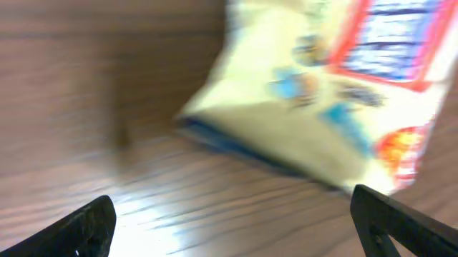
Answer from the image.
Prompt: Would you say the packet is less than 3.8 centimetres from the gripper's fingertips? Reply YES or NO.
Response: NO

